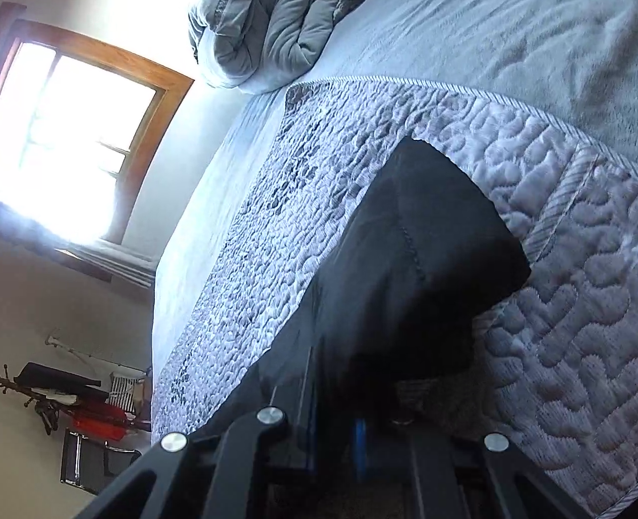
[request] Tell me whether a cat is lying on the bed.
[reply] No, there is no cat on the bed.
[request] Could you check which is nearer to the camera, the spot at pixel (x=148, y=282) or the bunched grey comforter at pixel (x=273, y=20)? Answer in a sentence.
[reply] Of the spot at pixel (x=148, y=282) and the bunched grey comforter at pixel (x=273, y=20), the one in front from the camera's view is the bunched grey comforter at pixel (x=273, y=20).
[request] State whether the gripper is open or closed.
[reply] The gripper looks open, with its jaws spread apart around the black cloth.
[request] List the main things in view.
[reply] Bed, quilted cover, black cloth, bunched comforter, window, hanging items, gripper
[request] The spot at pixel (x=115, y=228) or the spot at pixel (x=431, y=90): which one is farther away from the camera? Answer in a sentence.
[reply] From the camera's viewpoint, the farther of the spot at pixel (x=115, y=228) and the spot at pixel (x=431, y=90) is the spot at pixel (x=115, y=228).
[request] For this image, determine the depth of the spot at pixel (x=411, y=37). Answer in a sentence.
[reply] The spot at pixel (x=411, y=37) lies at roughly 0.383 metres from the camera.
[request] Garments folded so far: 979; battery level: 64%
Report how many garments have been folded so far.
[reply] 979 garments
